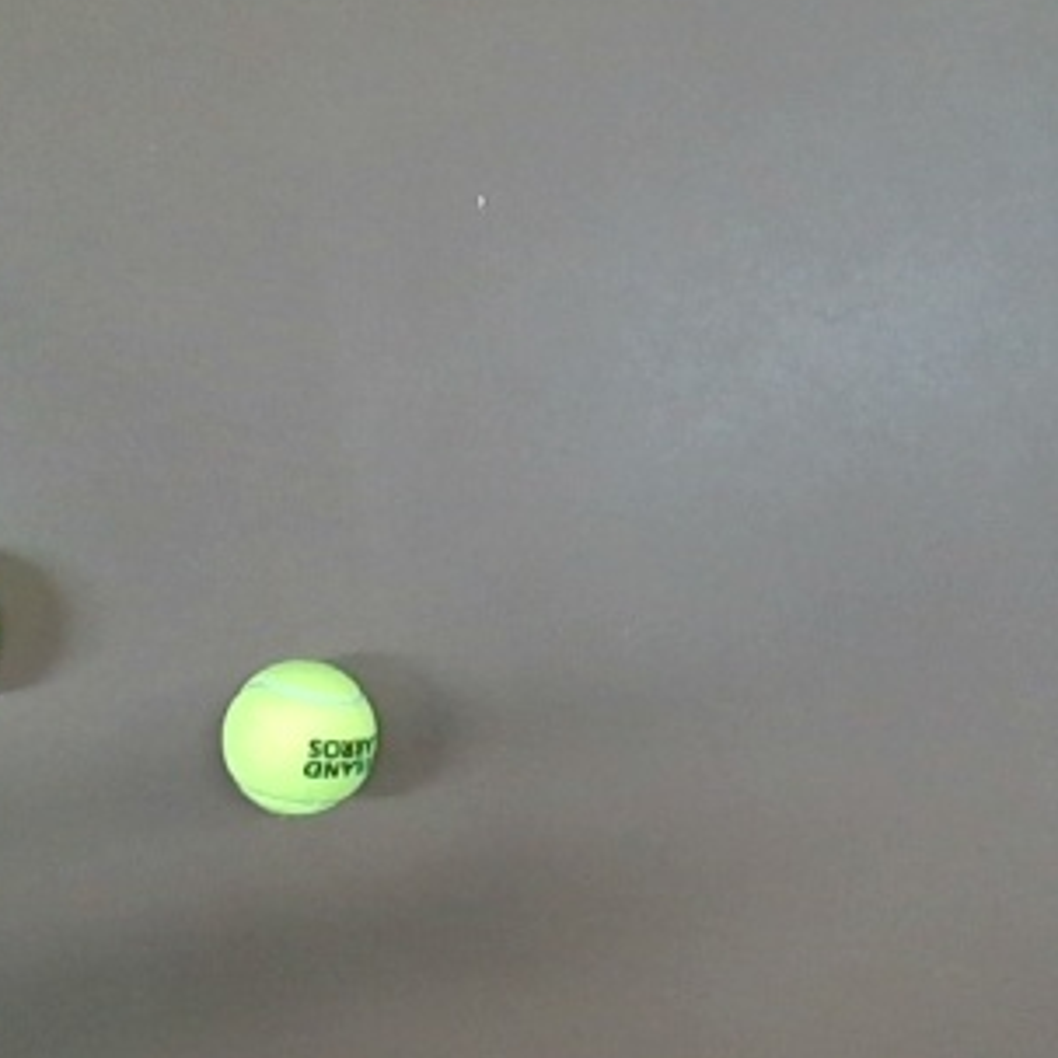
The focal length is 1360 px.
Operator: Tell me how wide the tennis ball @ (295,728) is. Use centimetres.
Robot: 6.5 cm
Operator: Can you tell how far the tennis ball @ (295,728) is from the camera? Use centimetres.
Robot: 58.6 cm
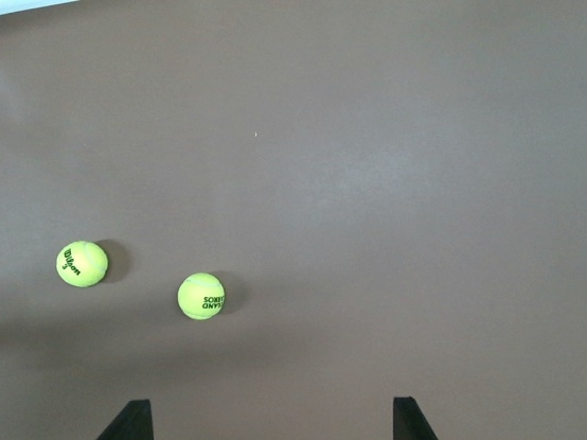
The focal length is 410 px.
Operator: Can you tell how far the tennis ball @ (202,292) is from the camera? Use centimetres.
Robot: 59.1 cm
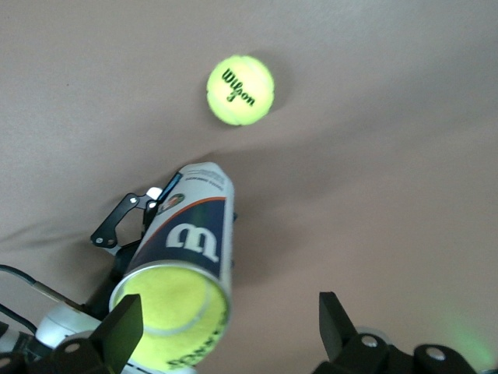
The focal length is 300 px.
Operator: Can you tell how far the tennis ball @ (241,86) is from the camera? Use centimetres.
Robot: 28.4 cm
